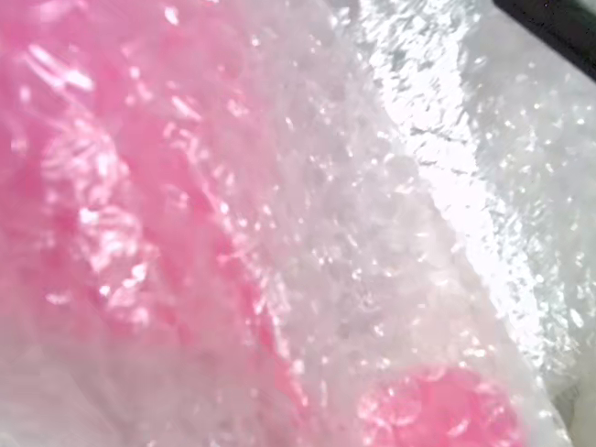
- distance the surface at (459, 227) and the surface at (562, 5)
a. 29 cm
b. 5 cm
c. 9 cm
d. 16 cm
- c
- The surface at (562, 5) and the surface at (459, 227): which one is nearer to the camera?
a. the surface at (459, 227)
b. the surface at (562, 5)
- b
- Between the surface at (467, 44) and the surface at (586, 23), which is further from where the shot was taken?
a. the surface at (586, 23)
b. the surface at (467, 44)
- b
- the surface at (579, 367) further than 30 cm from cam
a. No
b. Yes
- a
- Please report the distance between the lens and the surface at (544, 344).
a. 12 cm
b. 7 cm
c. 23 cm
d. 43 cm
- c
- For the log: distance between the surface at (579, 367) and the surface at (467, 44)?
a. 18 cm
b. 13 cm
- b
